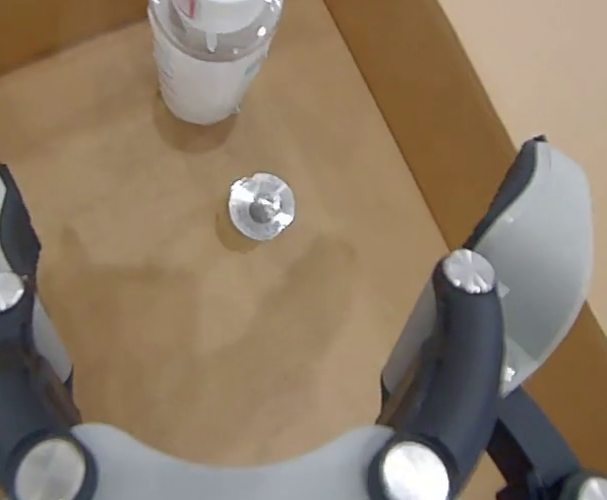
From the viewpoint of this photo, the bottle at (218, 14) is 114 millimetres away.
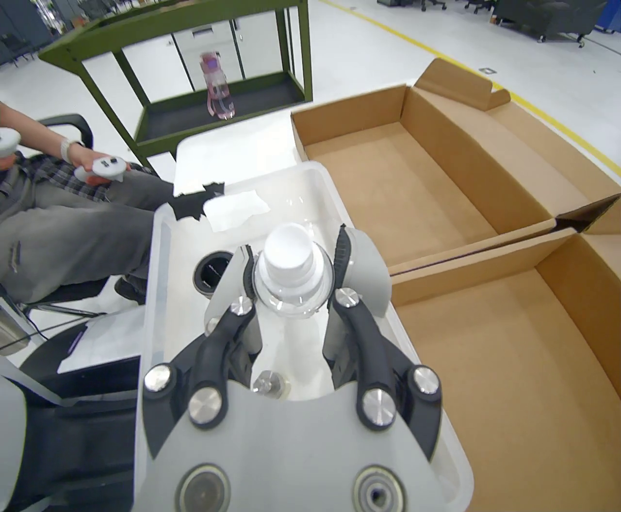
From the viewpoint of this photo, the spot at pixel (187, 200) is 260 millimetres away.
